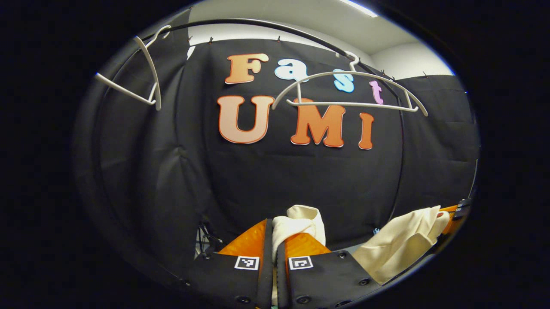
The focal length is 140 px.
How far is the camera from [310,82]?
27.95 inches

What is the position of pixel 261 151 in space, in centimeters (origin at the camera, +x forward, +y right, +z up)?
(70.2, -6.7, 2.6)

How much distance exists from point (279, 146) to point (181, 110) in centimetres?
63.6

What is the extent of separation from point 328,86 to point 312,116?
0.946 ft

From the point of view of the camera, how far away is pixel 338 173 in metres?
0.709

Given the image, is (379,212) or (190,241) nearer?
(190,241)

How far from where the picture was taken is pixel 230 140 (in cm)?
69.8

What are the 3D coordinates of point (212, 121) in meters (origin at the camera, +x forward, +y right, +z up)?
(0.686, -0.350, 0.218)

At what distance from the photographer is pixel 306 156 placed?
0.703 metres

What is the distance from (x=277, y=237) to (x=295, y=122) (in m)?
0.666

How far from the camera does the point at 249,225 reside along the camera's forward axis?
76.1 centimetres

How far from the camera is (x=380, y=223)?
2.404ft

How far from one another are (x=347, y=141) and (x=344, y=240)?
34.29 inches

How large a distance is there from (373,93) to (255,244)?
1110mm

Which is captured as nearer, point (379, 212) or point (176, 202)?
point (176, 202)

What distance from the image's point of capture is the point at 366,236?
75.1cm

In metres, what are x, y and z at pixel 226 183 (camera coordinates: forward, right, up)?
(0.727, -0.272, -0.173)

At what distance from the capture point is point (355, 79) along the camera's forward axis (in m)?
0.694

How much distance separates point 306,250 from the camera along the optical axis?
2.75 inches

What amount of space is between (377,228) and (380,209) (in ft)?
0.774

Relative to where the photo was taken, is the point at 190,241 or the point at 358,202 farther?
the point at 358,202
